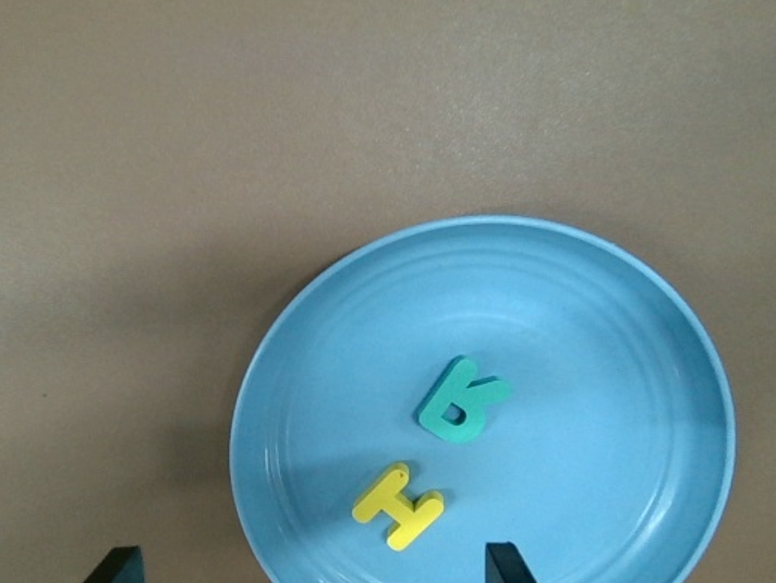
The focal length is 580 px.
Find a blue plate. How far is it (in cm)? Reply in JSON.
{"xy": [598, 469], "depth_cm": 24.6}
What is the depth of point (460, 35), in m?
0.213
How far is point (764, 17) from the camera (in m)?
0.207
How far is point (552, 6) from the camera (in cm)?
20.9
